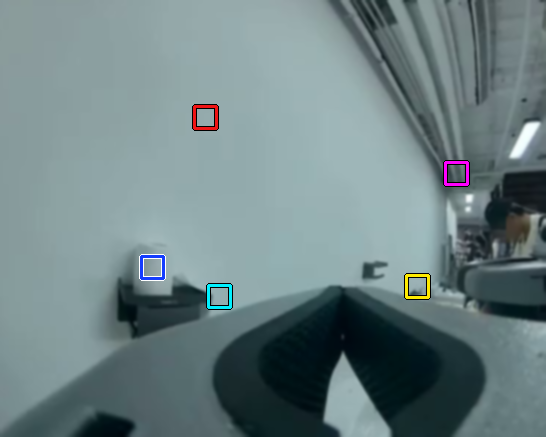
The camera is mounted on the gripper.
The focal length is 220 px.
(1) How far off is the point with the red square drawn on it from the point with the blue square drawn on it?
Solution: Approx. 0.399 metres
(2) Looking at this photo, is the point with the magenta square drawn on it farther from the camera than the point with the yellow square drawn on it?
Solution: Yes
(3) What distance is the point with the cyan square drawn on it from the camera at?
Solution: Approx. 0.665 metres
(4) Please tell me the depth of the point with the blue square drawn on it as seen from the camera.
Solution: Approx. 0.479 metres
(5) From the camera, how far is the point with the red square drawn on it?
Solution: Approx. 0.600 metres
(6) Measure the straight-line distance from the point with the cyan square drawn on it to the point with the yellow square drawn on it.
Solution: Approx. 2.618 metres
